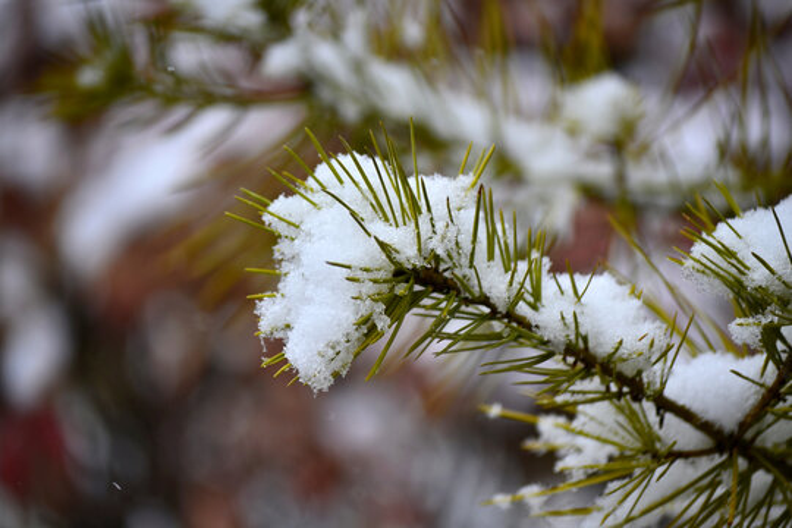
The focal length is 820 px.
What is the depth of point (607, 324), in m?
0.253
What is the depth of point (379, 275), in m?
0.234
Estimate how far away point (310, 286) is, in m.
0.231
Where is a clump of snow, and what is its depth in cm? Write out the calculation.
Location: (342, 241)
Endpoints: (286, 355), (430, 176)
Size in pixels = sqrt((430 - 286)^2 + (355 - 176)^2) = 230 px
Physical size: about 6.5 cm
Distance = focal length * physical size / size in pixels = 820 * 6.5 / 230 = 23.2 cm
